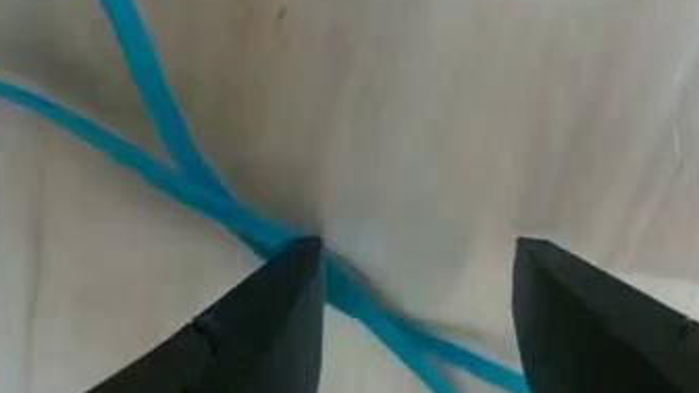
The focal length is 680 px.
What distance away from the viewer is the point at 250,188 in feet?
0.343

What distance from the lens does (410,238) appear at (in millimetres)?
111

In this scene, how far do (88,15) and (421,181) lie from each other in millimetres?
54

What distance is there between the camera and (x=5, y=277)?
0.352 feet

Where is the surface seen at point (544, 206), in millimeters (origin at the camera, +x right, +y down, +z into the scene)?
(32, 2, 110)

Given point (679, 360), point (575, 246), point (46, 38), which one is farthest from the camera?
point (575, 246)

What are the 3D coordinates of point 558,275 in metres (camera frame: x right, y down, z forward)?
(0.028, 0.010, 0.090)

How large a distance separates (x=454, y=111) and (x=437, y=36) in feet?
0.039

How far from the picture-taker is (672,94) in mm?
104

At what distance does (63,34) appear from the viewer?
9.2 centimetres

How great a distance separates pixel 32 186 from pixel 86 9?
1.11 inches

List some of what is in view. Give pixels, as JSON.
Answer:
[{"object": "blue rubber band", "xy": [206, 181]}]

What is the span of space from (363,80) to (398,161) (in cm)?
1.4

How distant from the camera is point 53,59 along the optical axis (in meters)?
0.093

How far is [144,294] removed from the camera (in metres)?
0.111

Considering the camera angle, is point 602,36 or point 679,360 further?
point 602,36

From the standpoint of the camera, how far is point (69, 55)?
0.306 feet
